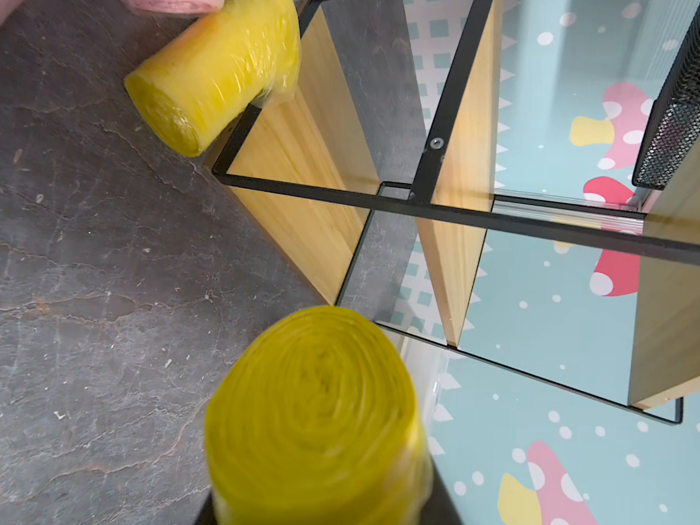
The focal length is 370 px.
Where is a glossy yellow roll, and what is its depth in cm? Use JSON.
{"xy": [233, 61], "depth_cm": 23.3}
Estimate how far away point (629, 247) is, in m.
0.152
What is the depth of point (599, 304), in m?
0.737
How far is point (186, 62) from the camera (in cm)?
21.5
